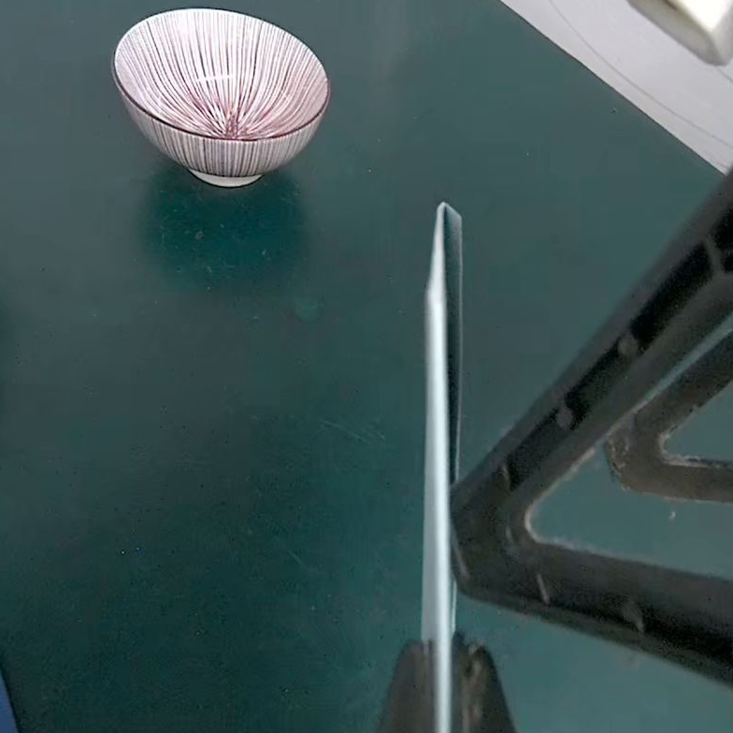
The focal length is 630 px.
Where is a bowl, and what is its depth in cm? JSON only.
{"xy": [223, 77], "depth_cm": 38.3}
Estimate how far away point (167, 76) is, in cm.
36.0
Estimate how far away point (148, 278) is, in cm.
32.0
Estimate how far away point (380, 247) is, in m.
0.377
